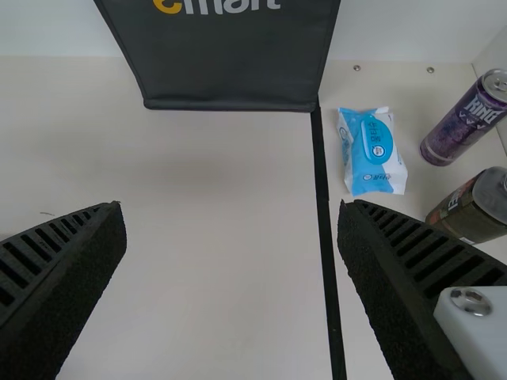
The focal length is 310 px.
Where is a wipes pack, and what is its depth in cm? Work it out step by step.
Location: (374, 164)
Opposite edges: (343, 155), (396, 148)
Size in the image = √((396 - 343)² + (155 - 148)²) = 53 px
Real size ≈ 7.5 cm
Distance = focal length · real size / size in the image = 310 · 7.5 / 53 = 43.9 cm
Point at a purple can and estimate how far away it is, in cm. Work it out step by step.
Location: (481, 108)
Opposite edges: (456, 105), (485, 132)
Size in the image = √((485 - 456)² + (132 - 105)²) = 40 px
Real size ≈ 5.1 cm
Distance = focal length · real size / size in the image = 310 · 5.1 / 40 = 39.5 cm
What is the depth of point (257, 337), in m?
0.393
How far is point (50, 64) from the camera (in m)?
0.581
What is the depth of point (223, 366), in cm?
37.9
